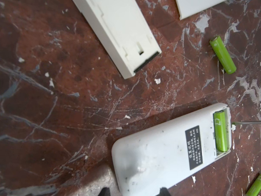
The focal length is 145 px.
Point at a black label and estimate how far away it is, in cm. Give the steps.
Location: (194, 147)
Edges: (191, 127), (196, 166)
Size in the image = √((196 - 191)² + (166 - 127)²) = 39 px
Actual size ≈ 3.7 cm
Depth = focal length · actual size / size in the image = 145 · 3.7 / 39 = 13.8 cm
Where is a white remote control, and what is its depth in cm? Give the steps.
Location: (164, 152)
Edges: (164, 122), (185, 178)
Size in the image = √((185 - 164)² + (178 - 122)²) = 60 px
Actual size ≈ 5.4 cm
Depth = focal length · actual size / size in the image = 145 · 5.4 / 60 = 13.1 cm
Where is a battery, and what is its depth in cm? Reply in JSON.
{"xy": [256, 186], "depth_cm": 21.2}
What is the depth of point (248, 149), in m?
0.207
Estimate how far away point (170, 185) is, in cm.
12.8
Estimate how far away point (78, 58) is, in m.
0.104
